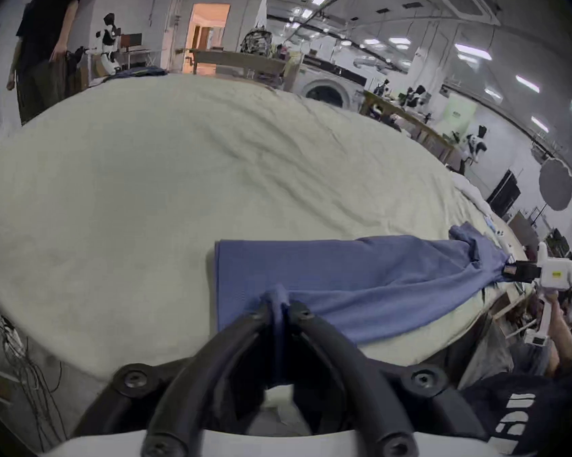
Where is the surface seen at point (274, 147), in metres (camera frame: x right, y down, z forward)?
(-0.019, -0.140, 0.315)

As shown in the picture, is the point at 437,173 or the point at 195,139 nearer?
the point at 195,139

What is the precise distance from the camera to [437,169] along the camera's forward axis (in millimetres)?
724

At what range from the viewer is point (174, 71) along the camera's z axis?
12.615ft

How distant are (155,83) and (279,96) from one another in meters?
0.50

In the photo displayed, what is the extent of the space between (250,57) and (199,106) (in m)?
1.26

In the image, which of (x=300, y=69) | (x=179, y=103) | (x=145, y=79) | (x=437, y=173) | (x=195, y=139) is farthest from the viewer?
(x=300, y=69)

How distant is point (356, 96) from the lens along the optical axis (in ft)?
4.38

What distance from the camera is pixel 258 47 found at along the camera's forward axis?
111.0cm

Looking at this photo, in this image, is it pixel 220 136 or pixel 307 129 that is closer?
pixel 220 136

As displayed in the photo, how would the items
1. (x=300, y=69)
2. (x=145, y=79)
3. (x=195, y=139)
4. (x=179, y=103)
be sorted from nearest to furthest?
1. (x=195, y=139)
2. (x=179, y=103)
3. (x=145, y=79)
4. (x=300, y=69)

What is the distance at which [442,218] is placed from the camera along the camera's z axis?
379 mm

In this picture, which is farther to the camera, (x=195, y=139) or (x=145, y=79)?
(x=145, y=79)

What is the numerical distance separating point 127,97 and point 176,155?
1.328ft

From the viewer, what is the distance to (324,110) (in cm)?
70.0

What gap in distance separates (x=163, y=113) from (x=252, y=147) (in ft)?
0.73

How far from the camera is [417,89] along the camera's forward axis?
2.96m

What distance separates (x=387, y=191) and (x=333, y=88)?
1.45 metres

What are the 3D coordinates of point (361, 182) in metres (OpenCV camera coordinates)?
(0.142, -0.085, 0.337)

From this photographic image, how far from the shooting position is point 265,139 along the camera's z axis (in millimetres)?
327

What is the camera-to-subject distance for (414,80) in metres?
4.18

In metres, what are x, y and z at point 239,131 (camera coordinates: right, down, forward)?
(-0.085, -0.178, 0.321)

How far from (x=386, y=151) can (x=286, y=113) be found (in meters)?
0.35
